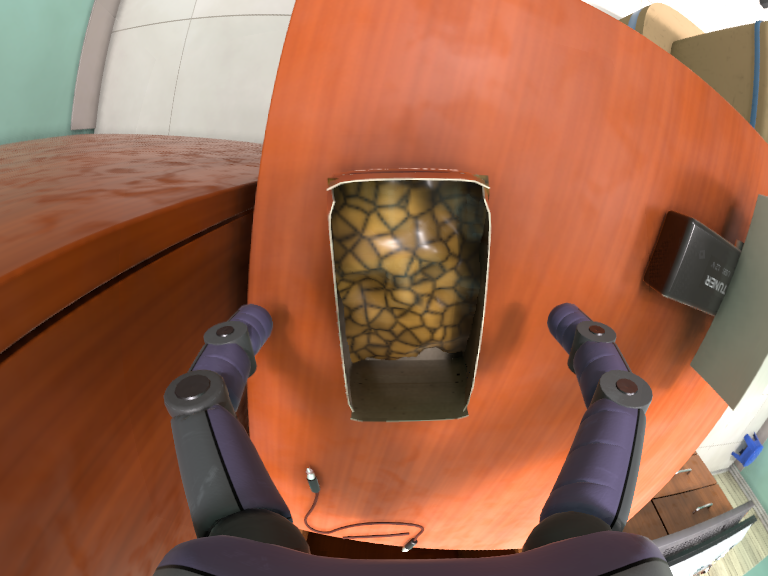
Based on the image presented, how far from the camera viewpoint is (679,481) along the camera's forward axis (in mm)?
706

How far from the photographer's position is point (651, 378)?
0.202 m

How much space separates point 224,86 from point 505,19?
2.697 feet

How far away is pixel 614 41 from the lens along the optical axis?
0.391 feet

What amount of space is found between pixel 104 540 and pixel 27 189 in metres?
0.177

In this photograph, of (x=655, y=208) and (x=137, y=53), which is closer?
(x=655, y=208)

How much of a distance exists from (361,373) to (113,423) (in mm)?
132

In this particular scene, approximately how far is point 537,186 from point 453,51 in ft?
0.264

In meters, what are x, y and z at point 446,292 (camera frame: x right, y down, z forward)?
(0.031, 0.002, 0.164)

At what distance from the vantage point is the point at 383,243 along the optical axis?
146 mm

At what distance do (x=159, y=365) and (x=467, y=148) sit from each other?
17.7cm

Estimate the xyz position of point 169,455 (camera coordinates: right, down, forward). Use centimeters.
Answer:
(-11.3, 8.9, 13.8)

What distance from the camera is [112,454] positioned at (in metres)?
0.091

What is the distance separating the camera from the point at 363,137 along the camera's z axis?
15.3 cm

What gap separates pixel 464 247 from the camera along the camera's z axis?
0.505 ft

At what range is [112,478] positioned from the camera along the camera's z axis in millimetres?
89

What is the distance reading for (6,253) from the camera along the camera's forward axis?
5.1cm

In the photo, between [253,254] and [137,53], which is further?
[137,53]

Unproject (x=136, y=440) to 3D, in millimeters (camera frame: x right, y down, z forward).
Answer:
(-107, 66, 108)

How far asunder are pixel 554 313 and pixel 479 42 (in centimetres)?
13.3

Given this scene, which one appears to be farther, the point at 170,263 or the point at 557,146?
the point at 557,146
